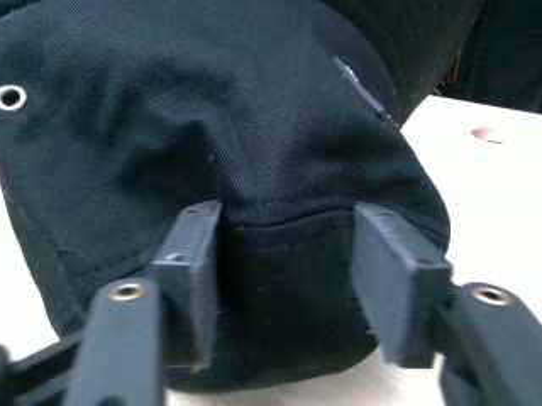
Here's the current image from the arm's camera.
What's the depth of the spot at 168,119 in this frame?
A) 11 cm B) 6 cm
A

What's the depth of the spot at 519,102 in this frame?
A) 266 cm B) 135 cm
B

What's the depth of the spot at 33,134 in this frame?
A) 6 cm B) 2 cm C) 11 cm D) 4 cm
C

